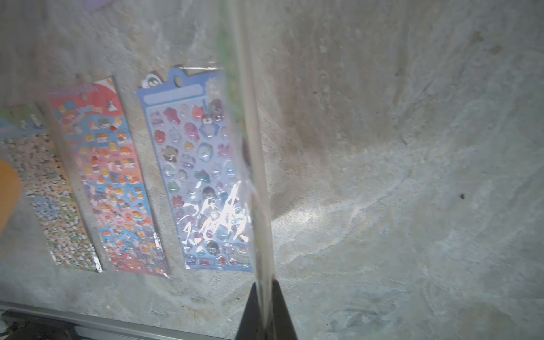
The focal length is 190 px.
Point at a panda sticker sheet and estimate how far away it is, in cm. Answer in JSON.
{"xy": [184, 111], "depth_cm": 17.8}
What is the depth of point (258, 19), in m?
0.143
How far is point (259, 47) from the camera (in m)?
0.148
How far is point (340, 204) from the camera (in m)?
0.169
